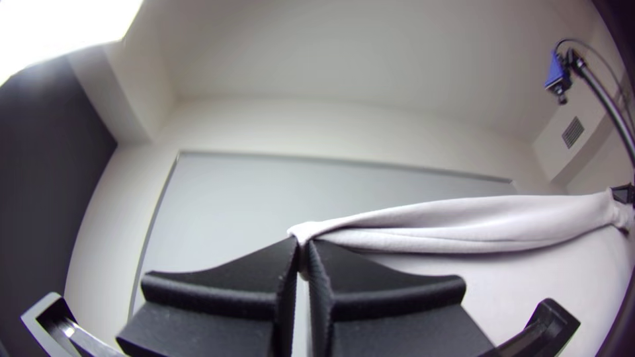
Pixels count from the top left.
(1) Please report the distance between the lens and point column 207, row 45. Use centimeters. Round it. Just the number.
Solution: 95
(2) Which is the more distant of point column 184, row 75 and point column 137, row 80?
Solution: point column 184, row 75
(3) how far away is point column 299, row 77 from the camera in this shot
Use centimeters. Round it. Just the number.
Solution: 108
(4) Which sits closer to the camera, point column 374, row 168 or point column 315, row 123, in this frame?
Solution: point column 374, row 168
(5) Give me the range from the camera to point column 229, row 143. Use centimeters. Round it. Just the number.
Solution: 106
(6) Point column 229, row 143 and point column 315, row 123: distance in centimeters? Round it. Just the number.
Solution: 44
